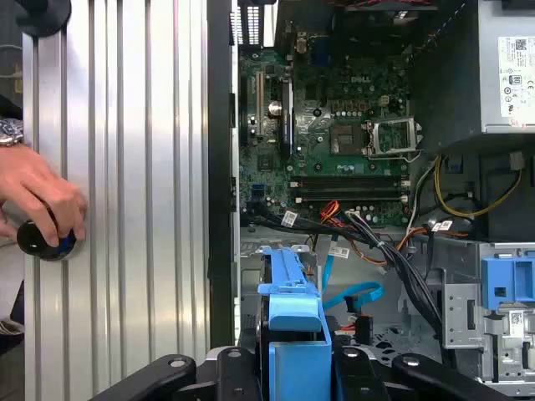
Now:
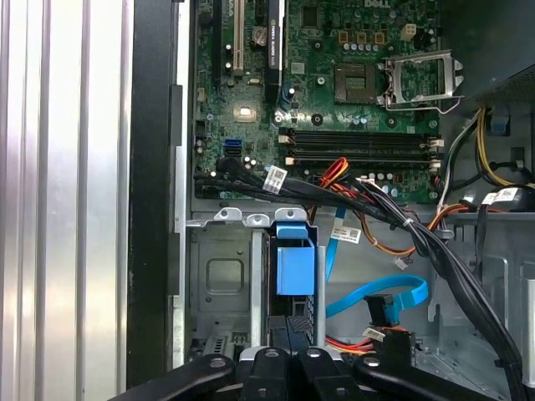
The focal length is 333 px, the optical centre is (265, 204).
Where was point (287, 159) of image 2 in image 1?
[297, 199]
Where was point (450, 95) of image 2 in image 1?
[413, 149]
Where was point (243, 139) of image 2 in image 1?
[265, 183]
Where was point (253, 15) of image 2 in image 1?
[269, 92]
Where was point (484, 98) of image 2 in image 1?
[439, 150]
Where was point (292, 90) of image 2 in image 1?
[299, 147]
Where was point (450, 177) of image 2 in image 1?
[416, 206]
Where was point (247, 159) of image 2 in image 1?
[268, 198]
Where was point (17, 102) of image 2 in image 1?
[102, 159]
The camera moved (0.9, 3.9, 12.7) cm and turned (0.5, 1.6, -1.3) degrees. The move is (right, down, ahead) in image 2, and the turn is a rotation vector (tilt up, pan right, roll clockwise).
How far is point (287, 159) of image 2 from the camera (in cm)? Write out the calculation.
Match in image 1: (297, 199)
Lens distortion: small
Without the rotation = (297, 199) rotated by (-0.5, -1.6, 1.3) degrees = (288, 203)
Shift in y = 203 - 159 = 44 px
Pixels from centre = 203 - 204 = -1 px
Depth = (focal length * move down - pixels from centre * move ahead) / shift = (333 * 3.9 - (-1) * 12.7) / 44 = (1298.7 - (-12.7)) / 44 = 1311.4 / 44 = 29.8 cm
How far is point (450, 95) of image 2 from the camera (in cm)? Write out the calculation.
Match in image 1: (413, 149)
Lens distortion: small
Without the rotation = (413, 149) rotated by (-0.5, -1.6, 1.3) degrees = (403, 156)
Shift in y = 156 - 95 = 61 px
Pixels from centre = 156 - 204 = -48 px
Depth = (focal length * move down - pixels from centre * move ahead) / shift = (333 * 3.9 - (-48) * 12.7) / 61 = (1298.7 - (-609.6)) / 61 = 1908.3 / 61 = 31.3 cm
